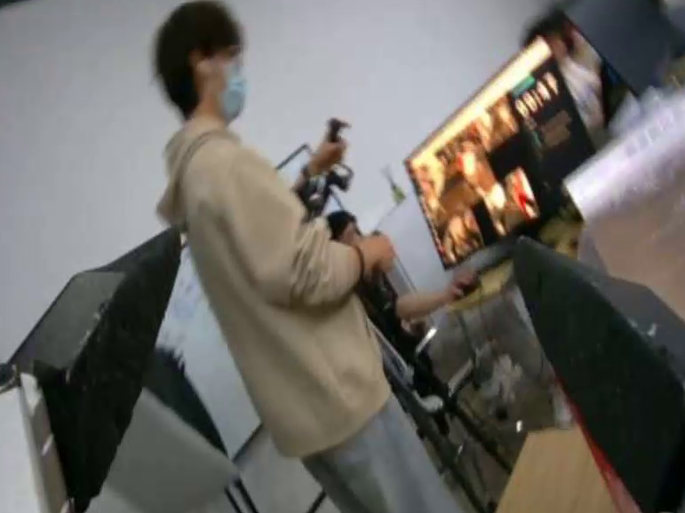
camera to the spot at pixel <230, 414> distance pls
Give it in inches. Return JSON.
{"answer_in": 97.1}
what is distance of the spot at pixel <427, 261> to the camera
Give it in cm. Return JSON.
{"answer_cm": 359.6}
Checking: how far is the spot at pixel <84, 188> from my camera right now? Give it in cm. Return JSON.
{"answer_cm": 256.1}
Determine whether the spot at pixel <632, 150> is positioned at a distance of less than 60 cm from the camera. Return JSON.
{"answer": true}
